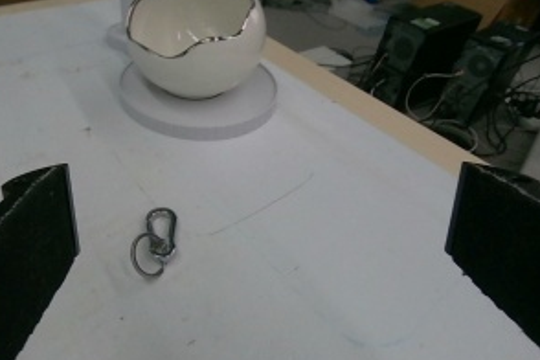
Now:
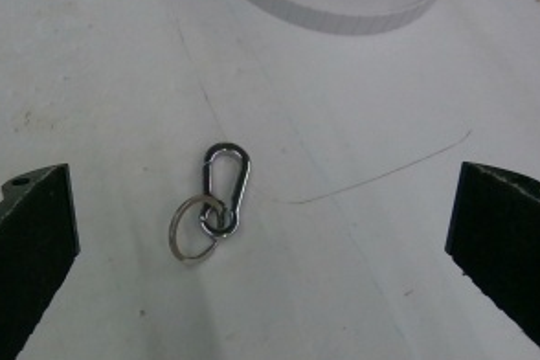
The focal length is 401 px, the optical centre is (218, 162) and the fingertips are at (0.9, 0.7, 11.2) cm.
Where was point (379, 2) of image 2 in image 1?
[238, 116]
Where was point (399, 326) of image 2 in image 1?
[296, 288]
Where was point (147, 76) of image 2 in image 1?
[99, 183]
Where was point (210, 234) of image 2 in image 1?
[159, 257]
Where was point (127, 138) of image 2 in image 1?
[92, 219]
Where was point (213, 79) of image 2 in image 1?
[143, 177]
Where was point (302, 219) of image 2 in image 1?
[218, 241]
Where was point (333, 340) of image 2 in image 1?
[255, 306]
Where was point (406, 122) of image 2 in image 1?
[272, 177]
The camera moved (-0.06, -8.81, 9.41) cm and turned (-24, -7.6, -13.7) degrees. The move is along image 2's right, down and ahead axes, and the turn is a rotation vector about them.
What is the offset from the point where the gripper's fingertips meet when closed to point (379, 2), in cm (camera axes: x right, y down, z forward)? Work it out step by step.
In image 1: (238, 116)
Lens distortion: small
Without the rotation = (238, 116) rotated by (24, 7.6, 13.7) degrees = (334, -61)
Disparity in y = -61 − 2 = -63 px
Pixels from centre = -61 − 162 = -223 px
Depth = (focal length × move down − pixels from centre × move ahead) ÷ disparity = (401 × (-8.81) − (-223) × 9.41) ÷ (-63) = (-3532.81 − (-2098.43)) ÷ (-63) = -1434.38 ÷ (-63) = 22.8 cm
Right of the camera = (x − centre x) × depth ÷ focal length = (379 − 218) × 22.8 ÷ 401 = 9.2 cm
Down from the camera = (y − centre y) × depth ÷ focal length = (2 − 162) × 22.8 ÷ 401 = -9.1 cm
From the fingertips = (right, down, depth) − fingertips = (9.2, -9.1, 22.8) − (0.9, 0.7, 11.2) = (8.3, -9.8, 11.6) cm
Would the fingertips close on that exact spot? no
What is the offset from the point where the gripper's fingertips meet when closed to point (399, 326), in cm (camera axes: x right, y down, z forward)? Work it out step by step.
In image 1: (296, 288)
Lens distortion: small
Without the rotation = (296, 288) rotated by (24, 7.6, 13.7) degrees = (336, 139)
Disparity in y = 139 − 326 = -187 px
Pixels from centre = 139 − 162 = -23 px
Depth = (focal length × move down − pixels from centre × move ahead) ÷ disparity = (401 × (-8.81) − (-23) × 9.41) ÷ (-187) = (-3532.81 − (-216.43)) ÷ (-187) = -3316.38 ÷ (-187) = 17.7 cm
Right of the camera = (x − centre x) × depth ÷ focal length = (399 − 218) × 17.7 ÷ 401 = 8.0 cm
Down from the camera = (y − centre y) × depth ÷ focal length = (326 − 162) × 17.7 ÷ 401 = 7.2 cm
From the fingertips = (right, down, depth) − fingertips = (8.0, 7.2, 17.7) − (0.9, 0.7, 11.2) = (7.1, 6.5, 6.5) cm
Would the fingertips close on that exact spot? no
